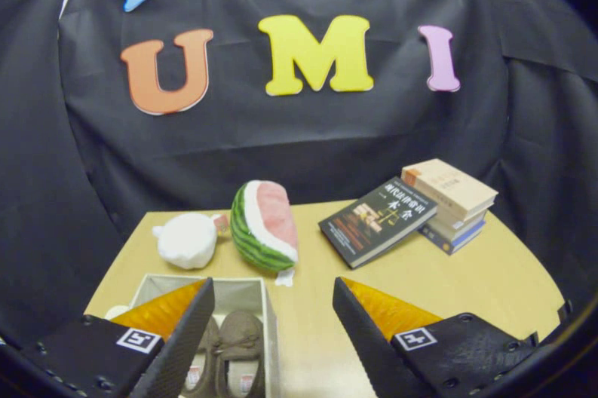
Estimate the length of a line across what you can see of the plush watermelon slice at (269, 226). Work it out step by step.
Actual span ≈ 13.8 cm
Opposite edges: (231, 226), (295, 226)
Span in the image = 295 - 231 = 64 px
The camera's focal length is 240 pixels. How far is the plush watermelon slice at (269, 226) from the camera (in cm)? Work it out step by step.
Distance from the camera = focal length × actual span / span in the image = 240 × 13.8 / 64 = 51.8 cm
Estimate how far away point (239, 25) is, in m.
0.62
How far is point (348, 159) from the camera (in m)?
0.81
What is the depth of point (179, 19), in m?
0.60
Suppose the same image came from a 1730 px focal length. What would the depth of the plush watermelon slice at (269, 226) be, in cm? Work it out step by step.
Distance from the camera = focal length × actual span / span in the image = 1730 × 13.8 / 64 = 373.0 cm
